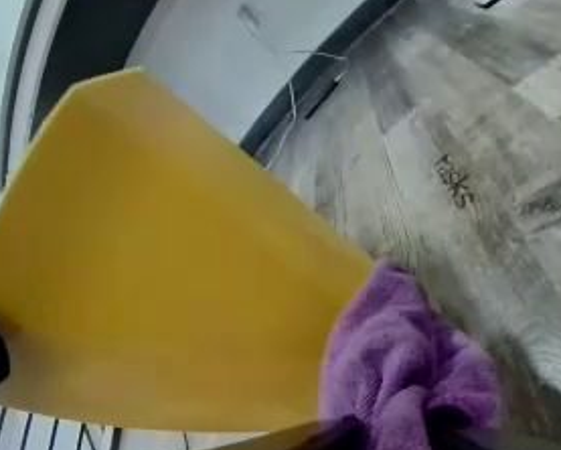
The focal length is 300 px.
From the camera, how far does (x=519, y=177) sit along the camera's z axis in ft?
0.761

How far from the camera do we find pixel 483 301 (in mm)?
208

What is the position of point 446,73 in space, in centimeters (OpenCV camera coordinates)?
(26.3, -27.2, 45.2)

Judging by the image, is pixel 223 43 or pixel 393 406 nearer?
pixel 393 406

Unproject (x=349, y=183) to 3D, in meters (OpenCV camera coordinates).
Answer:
(0.118, -0.075, 0.535)

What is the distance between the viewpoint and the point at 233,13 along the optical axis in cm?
119.4

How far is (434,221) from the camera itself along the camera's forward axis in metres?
0.306

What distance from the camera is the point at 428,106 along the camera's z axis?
0.443 metres

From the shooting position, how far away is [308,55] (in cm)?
127.0

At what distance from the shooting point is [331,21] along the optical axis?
1.166m

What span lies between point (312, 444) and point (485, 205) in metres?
0.277

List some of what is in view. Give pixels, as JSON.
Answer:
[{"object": "cloth", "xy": [393, 378]}]

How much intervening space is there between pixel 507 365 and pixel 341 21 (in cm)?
137.3

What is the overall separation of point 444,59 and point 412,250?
16.14 inches

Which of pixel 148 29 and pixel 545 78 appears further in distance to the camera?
pixel 148 29

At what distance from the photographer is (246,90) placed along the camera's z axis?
4.606ft

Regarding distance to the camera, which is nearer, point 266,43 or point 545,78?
point 545,78

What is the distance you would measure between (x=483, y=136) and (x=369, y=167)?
216 mm
